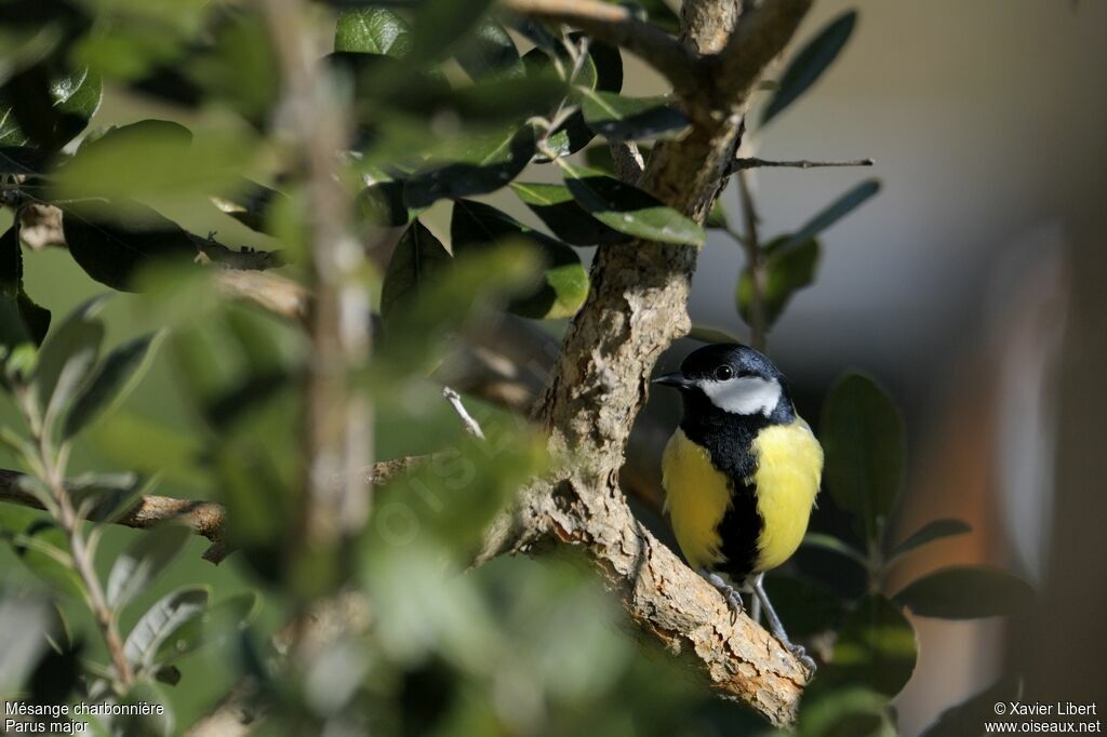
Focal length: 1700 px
Input: What's the actual width across the dark green leaf seen at 864,450 in centimetres? No need to be exact. Answer in JSON.
Output: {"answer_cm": 2}
Input: Can you tell whether the bird is broader than 9 cm? Answer in JSON.
Output: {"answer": false}
Input: If you measured straight from the bird seen at 739,473 to the dark green leaf seen at 864,450 with a ruler, what would you get in centimetres? No need to be exact. Answer in JSON.
Output: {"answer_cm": 9}
Input: Guess the length of the dark green leaf seen at 864,450. Use centimetres. No need to be exact. Answer in JSON.
Output: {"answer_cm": 4}
